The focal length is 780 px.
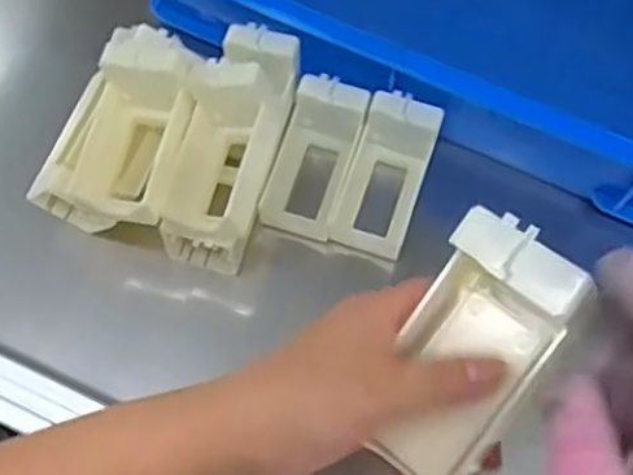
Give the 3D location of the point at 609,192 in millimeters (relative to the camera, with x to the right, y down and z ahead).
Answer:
(210, -32, 562)

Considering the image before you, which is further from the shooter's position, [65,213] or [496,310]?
[65,213]

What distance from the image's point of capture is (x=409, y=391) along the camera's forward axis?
289 millimetres

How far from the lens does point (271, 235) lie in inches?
23.51

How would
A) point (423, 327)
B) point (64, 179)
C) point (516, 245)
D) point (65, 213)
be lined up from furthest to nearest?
point (65, 213), point (64, 179), point (423, 327), point (516, 245)

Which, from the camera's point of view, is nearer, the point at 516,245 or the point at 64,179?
the point at 516,245

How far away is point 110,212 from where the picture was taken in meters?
0.48

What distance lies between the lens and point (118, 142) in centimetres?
50.1

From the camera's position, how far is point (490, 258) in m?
0.27

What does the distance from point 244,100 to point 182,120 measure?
5.6 centimetres

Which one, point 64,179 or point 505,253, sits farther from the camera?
point 64,179

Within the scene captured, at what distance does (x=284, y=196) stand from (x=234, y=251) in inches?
2.97

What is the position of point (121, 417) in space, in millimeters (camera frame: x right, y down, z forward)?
(-75, 69, 299)

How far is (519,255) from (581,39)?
1.557 feet

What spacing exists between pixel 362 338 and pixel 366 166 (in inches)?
11.47

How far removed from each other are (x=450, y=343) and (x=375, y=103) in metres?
0.27

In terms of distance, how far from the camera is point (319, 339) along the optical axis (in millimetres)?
292

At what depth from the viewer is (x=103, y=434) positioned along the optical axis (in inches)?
11.64

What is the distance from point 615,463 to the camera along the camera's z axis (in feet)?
0.77

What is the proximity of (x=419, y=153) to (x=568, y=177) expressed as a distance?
0.11 metres

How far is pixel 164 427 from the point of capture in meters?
0.29

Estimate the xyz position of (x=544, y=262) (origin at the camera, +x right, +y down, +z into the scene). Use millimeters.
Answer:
(78, 9, 267)

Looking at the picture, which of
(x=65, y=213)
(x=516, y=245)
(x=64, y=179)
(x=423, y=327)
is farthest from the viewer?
(x=65, y=213)
